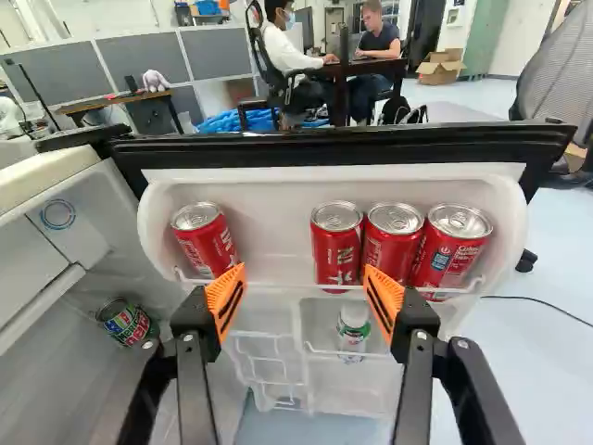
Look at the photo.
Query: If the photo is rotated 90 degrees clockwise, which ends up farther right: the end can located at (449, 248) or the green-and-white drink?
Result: the end can
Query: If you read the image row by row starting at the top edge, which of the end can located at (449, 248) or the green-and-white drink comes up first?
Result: the end can
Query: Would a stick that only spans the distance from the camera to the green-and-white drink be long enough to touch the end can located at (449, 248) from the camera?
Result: yes
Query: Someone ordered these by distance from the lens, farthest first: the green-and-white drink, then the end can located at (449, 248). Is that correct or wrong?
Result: correct
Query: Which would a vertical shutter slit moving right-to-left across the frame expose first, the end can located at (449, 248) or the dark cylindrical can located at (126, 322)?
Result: the end can
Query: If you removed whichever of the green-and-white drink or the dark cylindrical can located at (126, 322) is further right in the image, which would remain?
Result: the dark cylindrical can
